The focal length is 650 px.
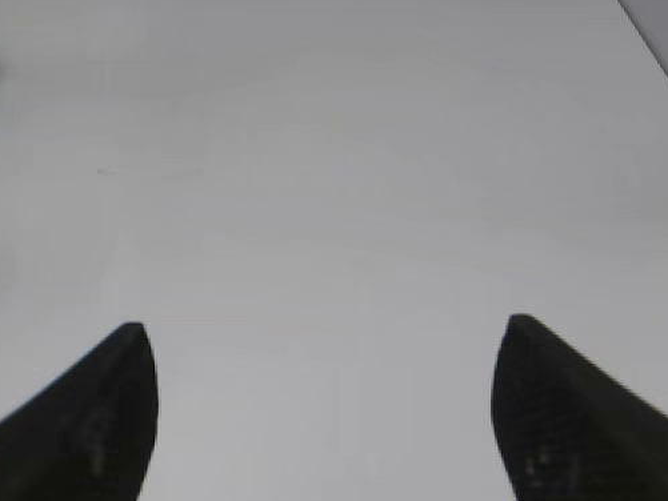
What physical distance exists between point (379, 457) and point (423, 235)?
140mm

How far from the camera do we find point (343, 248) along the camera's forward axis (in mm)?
397

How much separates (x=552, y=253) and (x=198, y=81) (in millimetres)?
287

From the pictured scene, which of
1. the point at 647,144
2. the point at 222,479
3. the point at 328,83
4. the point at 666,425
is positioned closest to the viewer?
the point at 666,425

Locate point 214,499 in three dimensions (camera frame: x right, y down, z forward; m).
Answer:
(-0.056, 0.117, 0.312)

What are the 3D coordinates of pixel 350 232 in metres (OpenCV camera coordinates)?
(0.010, -0.011, 0.404)

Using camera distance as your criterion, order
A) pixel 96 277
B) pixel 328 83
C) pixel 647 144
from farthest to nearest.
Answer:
pixel 328 83
pixel 647 144
pixel 96 277

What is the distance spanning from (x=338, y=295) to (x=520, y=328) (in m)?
0.27

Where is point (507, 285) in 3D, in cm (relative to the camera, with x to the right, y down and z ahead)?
(10.0, 2.0, 37.8)

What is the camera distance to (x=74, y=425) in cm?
8.4

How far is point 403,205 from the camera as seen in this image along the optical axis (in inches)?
16.38

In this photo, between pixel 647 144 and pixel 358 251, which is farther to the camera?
pixel 647 144

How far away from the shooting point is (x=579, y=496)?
91 millimetres

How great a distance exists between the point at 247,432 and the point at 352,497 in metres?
0.06

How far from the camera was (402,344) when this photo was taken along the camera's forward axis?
0.36 meters

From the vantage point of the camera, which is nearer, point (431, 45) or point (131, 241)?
point (131, 241)

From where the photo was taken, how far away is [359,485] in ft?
1.03

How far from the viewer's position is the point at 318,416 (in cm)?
33.4

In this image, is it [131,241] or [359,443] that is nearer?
[359,443]

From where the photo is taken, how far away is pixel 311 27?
53.3 centimetres

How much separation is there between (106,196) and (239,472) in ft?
0.68

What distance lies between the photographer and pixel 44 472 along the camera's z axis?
2.94 inches

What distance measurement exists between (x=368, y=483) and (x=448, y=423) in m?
0.05
